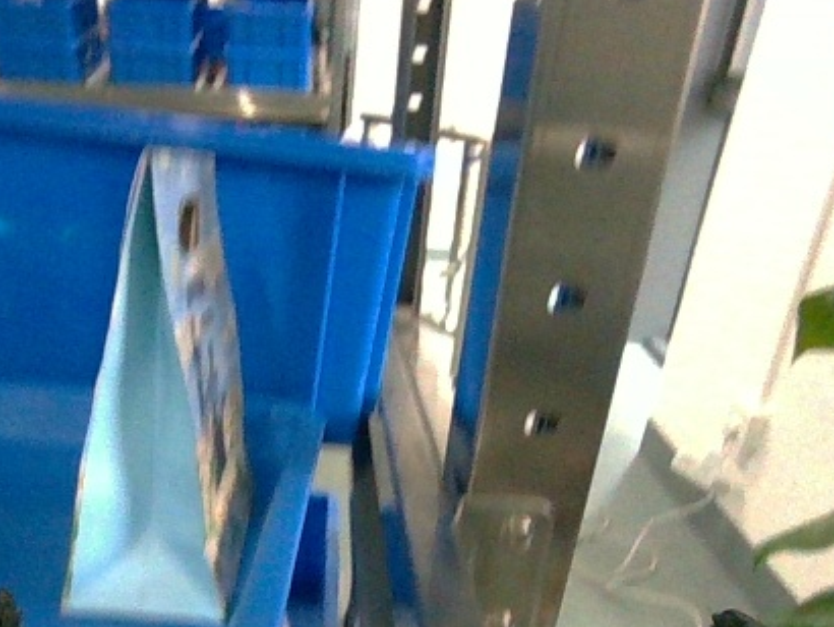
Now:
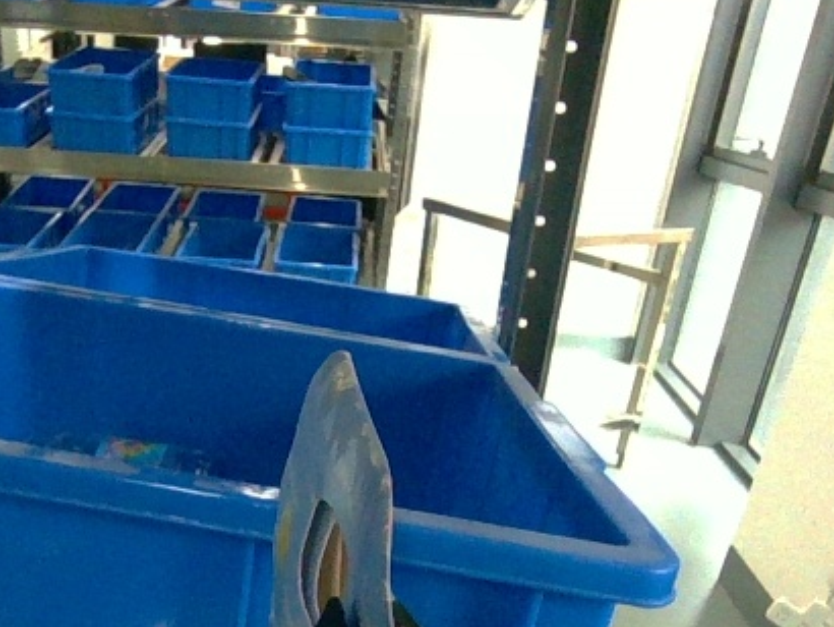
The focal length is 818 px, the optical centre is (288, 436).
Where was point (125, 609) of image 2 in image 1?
[68, 212]
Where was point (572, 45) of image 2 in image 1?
out of view
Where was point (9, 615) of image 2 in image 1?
out of view
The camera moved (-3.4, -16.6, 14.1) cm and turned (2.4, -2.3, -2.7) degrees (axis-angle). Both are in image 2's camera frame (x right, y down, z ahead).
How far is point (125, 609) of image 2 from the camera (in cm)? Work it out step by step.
Match in image 1: (68, 212)
Lens distortion: small
With the camera's turn undone = (68, 212) rotated by (-2.4, 2.3, 2.7) degrees = (115, 241)
Disparity in y = 241 - 609 = -368 px
Pixels from centre = 241 - 436 = -195 px
Depth = (focal length * move down - pixels from centre * move ahead) / disparity = (818 * (-16.6) - (-195) * 14.1) / (-368) = (-13578.8 - (-2749.5)) / (-368) = -10829.3 / (-368) = 29.4 cm
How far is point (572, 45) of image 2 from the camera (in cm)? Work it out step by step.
Match in image 1: out of view, so can't triangulate
Depth by eye ≈ 65.4 cm
